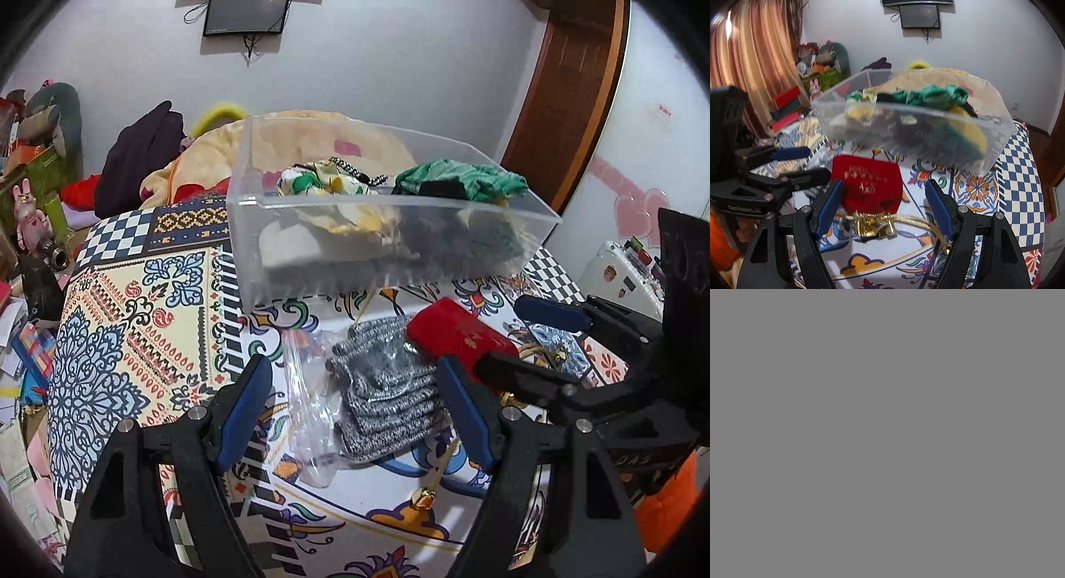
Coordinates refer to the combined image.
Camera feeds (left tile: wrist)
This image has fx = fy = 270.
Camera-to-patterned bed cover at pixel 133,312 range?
around 13.6 centimeters
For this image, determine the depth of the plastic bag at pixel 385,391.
around 11.5 centimeters
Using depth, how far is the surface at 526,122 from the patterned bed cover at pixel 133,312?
around 253.7 centimeters
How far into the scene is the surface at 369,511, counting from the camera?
around 9.4 centimeters
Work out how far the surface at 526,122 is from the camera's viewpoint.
around 160.9 centimeters
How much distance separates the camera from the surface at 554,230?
around 114.6 centimeters
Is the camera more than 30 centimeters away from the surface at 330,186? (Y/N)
N
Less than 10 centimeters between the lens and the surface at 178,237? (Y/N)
N
